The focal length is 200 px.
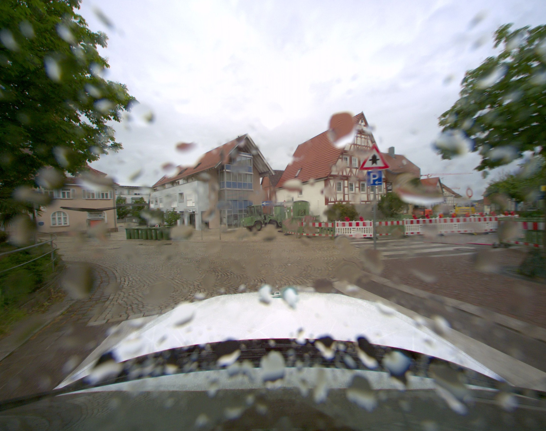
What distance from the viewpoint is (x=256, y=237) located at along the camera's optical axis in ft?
48.7

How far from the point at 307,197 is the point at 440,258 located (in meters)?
17.9

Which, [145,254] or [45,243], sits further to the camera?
[145,254]

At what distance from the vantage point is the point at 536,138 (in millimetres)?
4592

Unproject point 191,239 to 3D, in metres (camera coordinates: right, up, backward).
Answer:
(-6.47, -1.92, -15.56)

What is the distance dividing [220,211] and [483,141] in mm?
30850

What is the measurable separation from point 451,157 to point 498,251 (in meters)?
4.40

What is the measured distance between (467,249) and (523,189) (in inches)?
897

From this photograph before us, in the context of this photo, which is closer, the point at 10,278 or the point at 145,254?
the point at 10,278

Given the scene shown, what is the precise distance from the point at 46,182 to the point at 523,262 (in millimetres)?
16056

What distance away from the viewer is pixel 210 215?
3139 cm

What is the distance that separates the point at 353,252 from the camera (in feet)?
26.9

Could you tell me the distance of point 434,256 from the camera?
6652mm

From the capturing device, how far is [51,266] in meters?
4.50

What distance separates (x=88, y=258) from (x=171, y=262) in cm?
556

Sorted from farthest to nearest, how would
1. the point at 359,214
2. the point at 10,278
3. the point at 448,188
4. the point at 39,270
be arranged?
the point at 448,188 → the point at 359,214 → the point at 39,270 → the point at 10,278

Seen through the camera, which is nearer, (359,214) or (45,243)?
(45,243)

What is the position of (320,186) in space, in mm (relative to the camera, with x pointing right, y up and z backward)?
(4624, 2911, -21570)

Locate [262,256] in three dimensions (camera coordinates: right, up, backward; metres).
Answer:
(-0.57, -1.70, -8.41)

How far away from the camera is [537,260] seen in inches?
177

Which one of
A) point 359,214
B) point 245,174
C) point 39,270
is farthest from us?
point 245,174

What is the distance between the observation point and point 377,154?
5.70 m

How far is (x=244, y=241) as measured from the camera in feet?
42.4
